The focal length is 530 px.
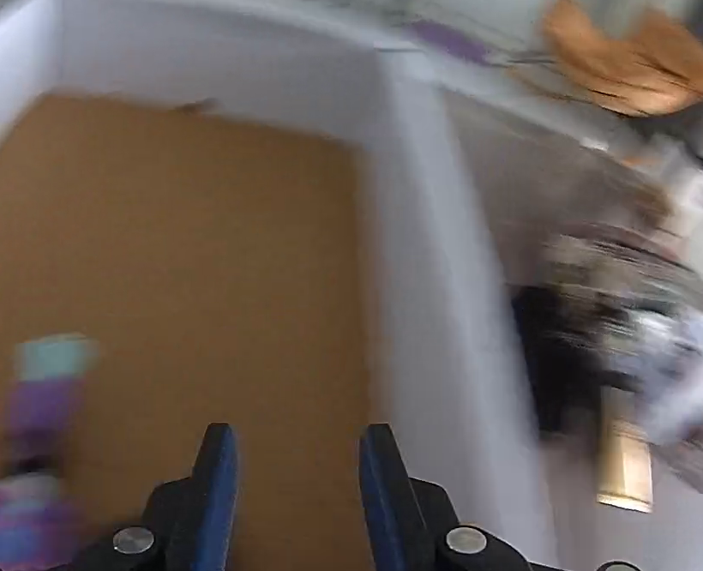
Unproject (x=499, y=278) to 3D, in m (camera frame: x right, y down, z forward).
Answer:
(0.117, -0.006, 0.406)

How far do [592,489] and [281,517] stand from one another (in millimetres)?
204

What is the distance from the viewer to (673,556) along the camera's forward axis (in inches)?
11.04

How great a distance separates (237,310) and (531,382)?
194 millimetres

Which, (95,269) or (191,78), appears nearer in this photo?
(95,269)

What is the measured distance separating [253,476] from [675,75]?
2.63 m

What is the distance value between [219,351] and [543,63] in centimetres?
254.3

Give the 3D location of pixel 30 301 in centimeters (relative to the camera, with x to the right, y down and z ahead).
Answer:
(-17.6, 0.8, 25.3)

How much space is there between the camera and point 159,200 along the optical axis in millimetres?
335

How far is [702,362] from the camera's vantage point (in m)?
0.30

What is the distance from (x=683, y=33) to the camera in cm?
200.2

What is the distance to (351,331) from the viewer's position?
31.1 cm

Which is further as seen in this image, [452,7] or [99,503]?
[452,7]

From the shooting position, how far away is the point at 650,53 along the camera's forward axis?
2116 mm

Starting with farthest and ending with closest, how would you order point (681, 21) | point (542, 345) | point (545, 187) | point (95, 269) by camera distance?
point (681, 21) > point (545, 187) > point (542, 345) > point (95, 269)

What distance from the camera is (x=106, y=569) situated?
64 millimetres

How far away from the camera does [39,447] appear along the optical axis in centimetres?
20.2

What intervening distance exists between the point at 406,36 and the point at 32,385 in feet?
8.27

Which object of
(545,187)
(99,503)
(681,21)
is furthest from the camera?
(681,21)

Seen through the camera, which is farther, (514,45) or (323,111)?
(514,45)

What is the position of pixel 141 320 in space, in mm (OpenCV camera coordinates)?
(-114, 19, 271)

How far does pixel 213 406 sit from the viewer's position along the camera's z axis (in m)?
0.25

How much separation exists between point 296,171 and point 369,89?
0.296 ft
